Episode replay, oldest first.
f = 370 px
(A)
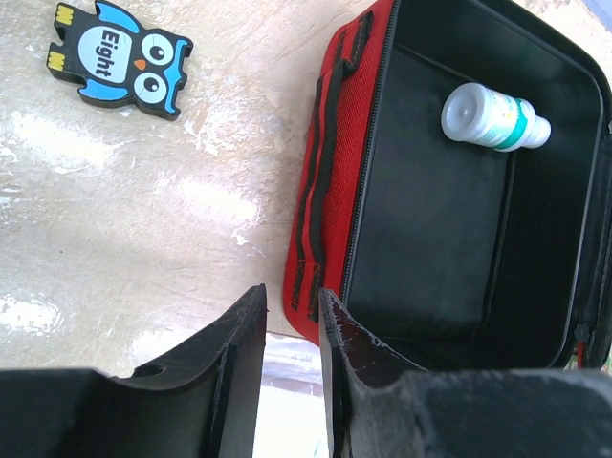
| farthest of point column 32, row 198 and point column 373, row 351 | Point column 32, row 198 |
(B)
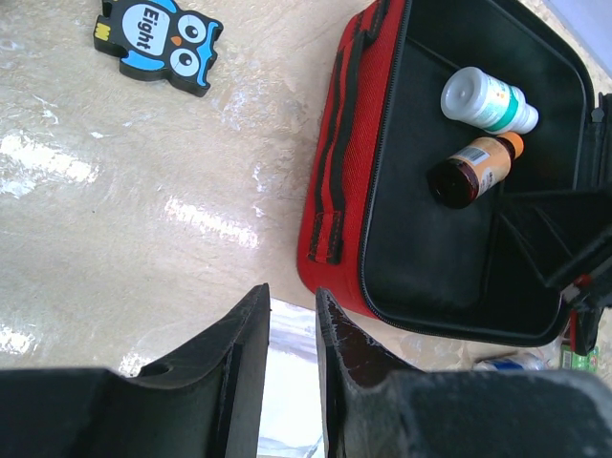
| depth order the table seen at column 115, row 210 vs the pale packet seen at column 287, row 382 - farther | The pale packet |
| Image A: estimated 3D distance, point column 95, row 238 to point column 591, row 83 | 0.380 meters |
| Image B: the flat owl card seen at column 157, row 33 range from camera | 0.227 meters |
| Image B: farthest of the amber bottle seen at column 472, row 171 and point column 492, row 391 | The amber bottle seen at column 472, row 171 |
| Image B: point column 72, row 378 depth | 0.033 meters |
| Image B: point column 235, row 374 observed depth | 0.084 meters |
